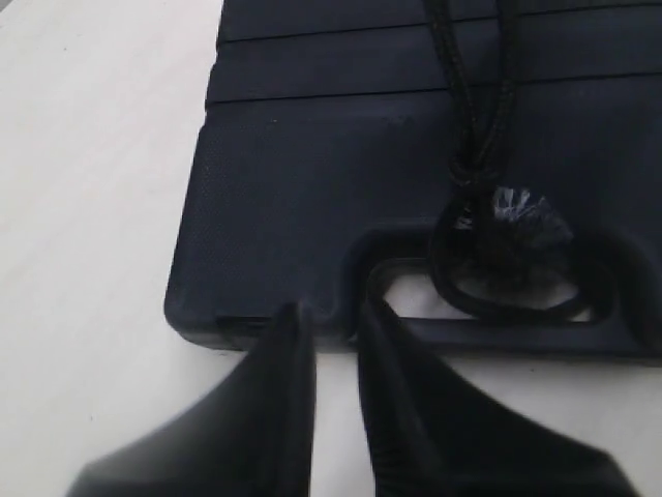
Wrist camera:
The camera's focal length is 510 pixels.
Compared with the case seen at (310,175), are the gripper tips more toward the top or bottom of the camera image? bottom
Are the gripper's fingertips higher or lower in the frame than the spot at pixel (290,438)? higher
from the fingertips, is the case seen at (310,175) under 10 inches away yes
